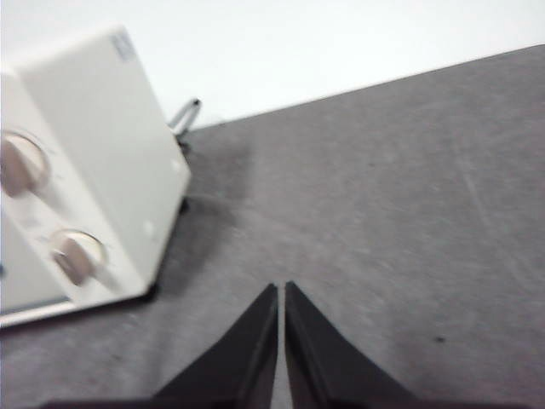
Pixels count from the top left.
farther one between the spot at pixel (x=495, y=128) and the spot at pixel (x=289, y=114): The spot at pixel (x=289, y=114)
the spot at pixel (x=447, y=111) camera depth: 20 inches
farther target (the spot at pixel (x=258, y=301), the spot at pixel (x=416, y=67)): The spot at pixel (x=416, y=67)
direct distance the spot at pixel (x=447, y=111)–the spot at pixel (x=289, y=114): 10 inches
